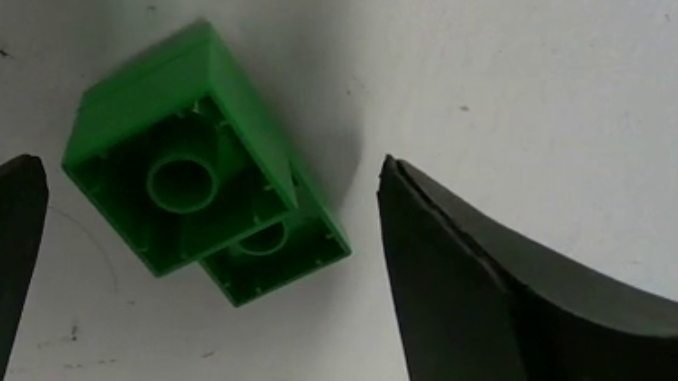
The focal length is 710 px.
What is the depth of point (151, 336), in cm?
19.3
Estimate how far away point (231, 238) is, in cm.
13.5
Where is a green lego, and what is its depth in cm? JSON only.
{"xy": [177, 151], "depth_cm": 12.5}
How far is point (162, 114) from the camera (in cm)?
12.2
